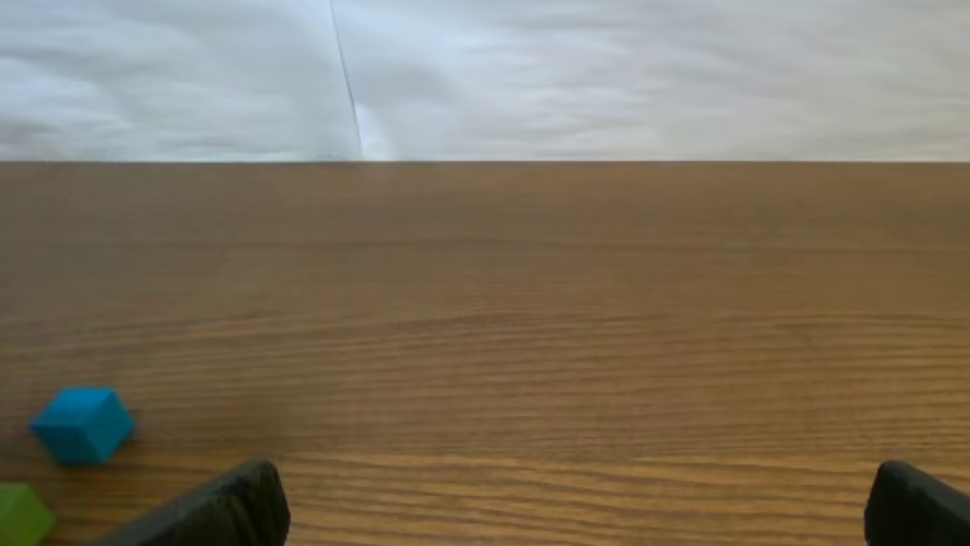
The true width of the blue plastic-looking cube at <84, 424> is 39 millimeters.
The small green plastic-looking cube at <17, 517> sits 255 millimeters from the camera.
The z-distance from the camera to the blue plastic-looking cube at <84, 424> is 296 millimeters.
